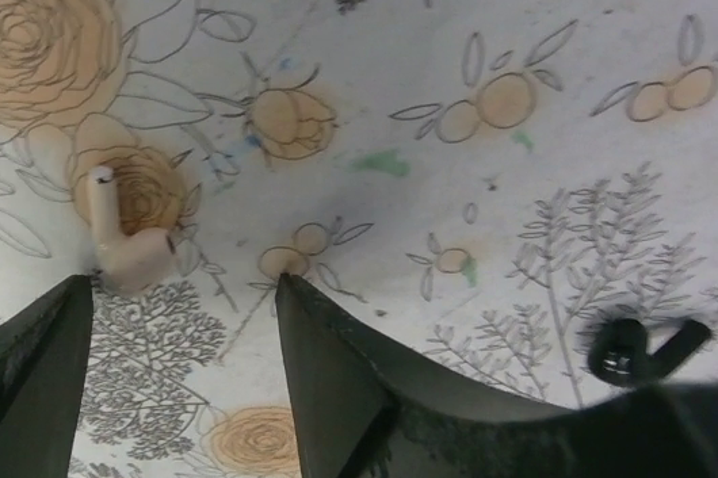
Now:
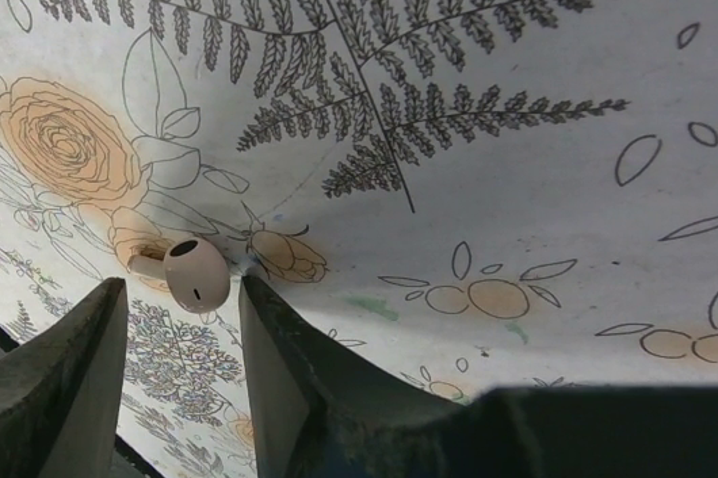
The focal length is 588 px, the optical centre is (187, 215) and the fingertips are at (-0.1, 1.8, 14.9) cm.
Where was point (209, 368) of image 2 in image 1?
[183, 352]
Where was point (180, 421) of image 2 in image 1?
[138, 468]
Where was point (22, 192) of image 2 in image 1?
out of view
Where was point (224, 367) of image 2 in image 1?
[203, 341]
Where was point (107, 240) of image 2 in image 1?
[63, 180]
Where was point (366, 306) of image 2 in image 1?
[374, 166]
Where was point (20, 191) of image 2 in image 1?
out of view
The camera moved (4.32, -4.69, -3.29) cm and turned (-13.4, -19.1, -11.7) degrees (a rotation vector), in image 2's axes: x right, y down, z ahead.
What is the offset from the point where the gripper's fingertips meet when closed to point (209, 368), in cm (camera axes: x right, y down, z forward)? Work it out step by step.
In image 1: (183, 352)
Lens distortion: small
Without the rotation = (183, 352) rotated by (13.4, 19.1, 11.7) degrees = (368, 232)
Disparity in x = 368 - 209 = 159 px
Pixels from centre = 368 - 187 = 181 px
Depth = (focal length * move right - pixels from centre * move ahead) / disparity = (588 * 4.32 - 181 * (-3.29)) / 159 = (2540.16 - (-595.49)) / 159 = 3135.65 / 159 = 19.7 cm
Right of the camera = (x - centre x) * depth / focal length = (209 - 187) * 19.7 / 588 = 0.7 cm
Down from the camera = (y - centre y) * depth / focal length = (368 - 215) * 19.7 / 588 = 5.1 cm
From the fingertips = (right, down, depth) - fingertips = (0.7, 5.1, 19.7) - (-0.1, 1.8, 14.9) = (0.8, 3.3, 4.8) cm
Would the fingertips close on that exact spot? no
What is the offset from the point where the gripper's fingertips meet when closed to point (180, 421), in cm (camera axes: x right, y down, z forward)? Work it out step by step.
In image 1: (138, 468)
Lens distortion: small
Without the rotation = (138, 468) rotated by (13.4, 19.1, 11.7) degrees = (298, 325)
Disparity in x = 298 - 180 = 118 px
Pixels from centre = 298 - 187 = 111 px
Depth = (focal length * move right - pixels from centre * move ahead) / disparity = (588 * 4.32 - 111 * (-3.29)) / 118 = (2540.16 - (-365.19)) / 118 = 2905.35 / 118 = 24.6 cm
Right of the camera = (x - centre x) * depth / focal length = (180 - 187) * 24.6 / 588 = -0.3 cm
Down from the camera = (y - centre y) * depth / focal length = (421 - 215) * 24.6 / 588 = 8.6 cm
From the fingertips = (right, down, depth) - fingertips = (-0.3, 8.6, 24.6) - (-0.1, 1.8, 14.9) = (-0.2, 6.8, 9.7) cm
Would the fingertips close on that exact spot? no
